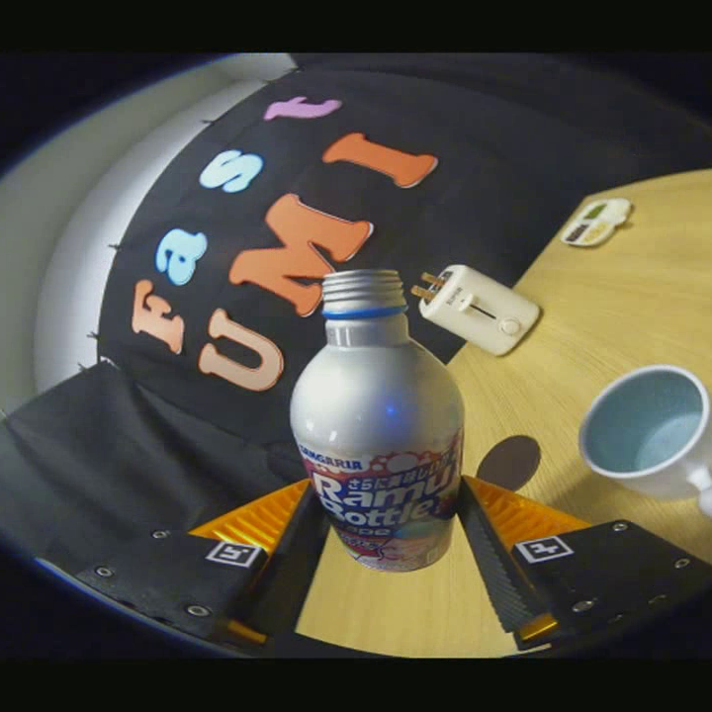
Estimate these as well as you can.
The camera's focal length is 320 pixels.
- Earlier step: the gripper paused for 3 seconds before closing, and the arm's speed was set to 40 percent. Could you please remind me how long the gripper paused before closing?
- 3 seconds
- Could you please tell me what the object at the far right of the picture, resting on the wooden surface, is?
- It is a white cup with a handle and a pale blue inside.
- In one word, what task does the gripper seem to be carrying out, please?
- Grasping
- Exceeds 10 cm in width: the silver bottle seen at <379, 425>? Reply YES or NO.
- NO.
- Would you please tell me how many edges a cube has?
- Twelve edges
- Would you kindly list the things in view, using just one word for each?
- Bottle, cup, toaster, coaster, letters, table, gripper, cloth, plate
